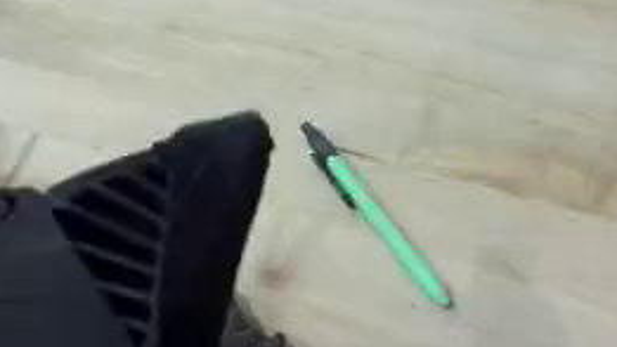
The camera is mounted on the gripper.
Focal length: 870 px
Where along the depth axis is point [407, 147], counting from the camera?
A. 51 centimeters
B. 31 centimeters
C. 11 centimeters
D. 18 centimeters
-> A
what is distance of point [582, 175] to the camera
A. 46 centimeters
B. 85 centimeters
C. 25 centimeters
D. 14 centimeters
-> A
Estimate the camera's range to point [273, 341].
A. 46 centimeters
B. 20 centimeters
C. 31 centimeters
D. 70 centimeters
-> A
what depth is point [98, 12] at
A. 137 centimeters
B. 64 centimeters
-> B
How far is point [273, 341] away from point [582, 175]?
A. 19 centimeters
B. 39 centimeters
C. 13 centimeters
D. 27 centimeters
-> A
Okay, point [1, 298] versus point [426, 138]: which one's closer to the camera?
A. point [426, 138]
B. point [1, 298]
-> B
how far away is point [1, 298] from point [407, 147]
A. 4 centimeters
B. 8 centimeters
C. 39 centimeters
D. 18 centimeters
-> C
